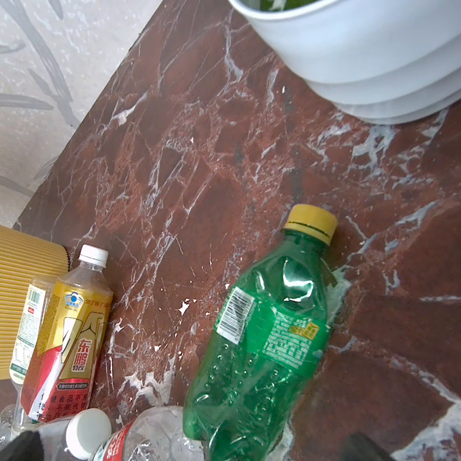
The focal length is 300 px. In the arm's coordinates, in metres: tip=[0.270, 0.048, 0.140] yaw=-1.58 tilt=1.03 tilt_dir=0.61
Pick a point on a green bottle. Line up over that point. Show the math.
Green bottle: pixel (271, 330)
Spot straight below the gripper: (334, 408)
Offset right in the picture ≈ -0.022 m
Offset up in the picture ≈ 0.044 m
Picture right, in the arm's axes = (cos(yaw), sin(yaw)) = (cos(-1.58), sin(-1.58)) = (-0.009, -1.000)
Picture up, in the arm's axes = (-sin(yaw), cos(yaw)) = (1.000, -0.009)
Move = offset right · picture right + offset up · picture up = -0.022 · (-0.009, -1.000) + 0.044 · (1.000, -0.009) = (0.044, 0.022) m
Target = tip + move = (0.270, 0.048) + (0.044, 0.022) = (0.314, 0.070) m
Length of the move = √(0.044² + 0.022²) = 0.049 m
Lined up before the move (within 0.02 m)? 0.049 ≥ 0.02, so no
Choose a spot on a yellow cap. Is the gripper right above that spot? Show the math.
Yellow cap: pixel (313, 221)
Spot straight below the gripper: (334, 408)
Offset right in the picture ≈ 0.013 m, ignoring height (the point only appears left of the landing spot because of the viewpoint)
Offset up in the picture ≈ 0.103 m
Picture right, in the arm's axes = (cos(yaw), sin(yaw)) = (cos(-1.58), sin(-1.58)) = (-0.009, -1.000)
Picture up, in the arm's axes = (-sin(yaw), cos(yaw)) = (1.000, -0.009)
Move = offset right · picture right + offset up · picture up = 0.013 · (-0.009, -1.000) + 0.103 · (1.000, -0.009) = (0.103, -0.014) m
Target = tip + move = (0.270, 0.048) + (0.103, -0.014) = (0.373, 0.034) m
Length of the move = √(0.103² + (-0.014)²) = 0.104 m
Lined up (within 0.02 m)? 0.104 ≥ 0.02, so no
